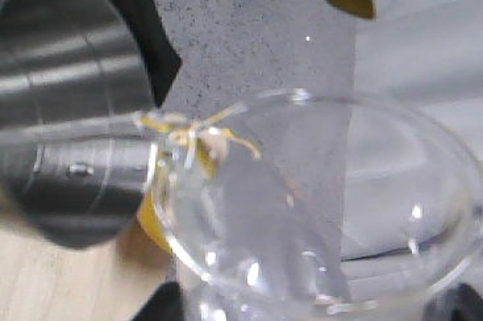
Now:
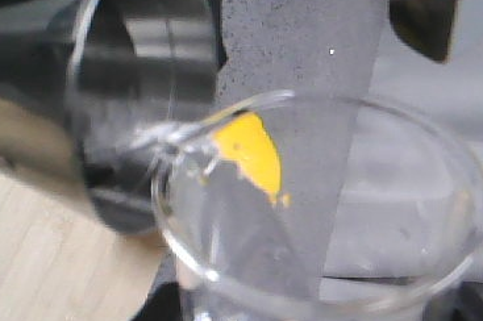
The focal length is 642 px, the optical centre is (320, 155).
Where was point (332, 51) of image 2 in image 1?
[308, 38]
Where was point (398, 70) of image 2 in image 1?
[380, 43]
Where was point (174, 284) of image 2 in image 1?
on the gripper
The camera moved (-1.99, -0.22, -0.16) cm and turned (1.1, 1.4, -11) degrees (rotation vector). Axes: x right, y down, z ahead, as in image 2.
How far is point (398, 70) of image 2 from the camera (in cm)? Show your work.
Match in image 1: (380, 43)
Lens distortion: small
With the camera's turn undone = (380, 43) rotated by (-1.1, -1.4, 11) degrees = (383, 68)
Parallax in x = 383 - 398 = -15 px
Pixels from centre = 383 - 320 = 63 px
Depth = (focal length * move right - pixels from centre * move ahead) / parallax = (642 * (-1.99) - 63 * (-0.16)) / (-15) = (-1277.58 - (-10.08)) / (-15) = -1267.5 / (-15) = 84.5 cm
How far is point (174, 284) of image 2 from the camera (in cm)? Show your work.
Match in image 1: it moves with the camera, so can't triangulate
Depth ≈ 11.4 cm
